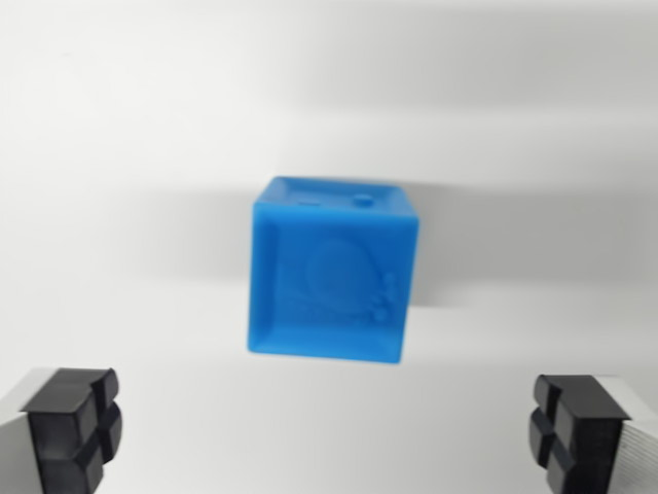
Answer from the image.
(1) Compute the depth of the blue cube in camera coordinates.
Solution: 167 mm
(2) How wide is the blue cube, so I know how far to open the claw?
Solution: 52 mm
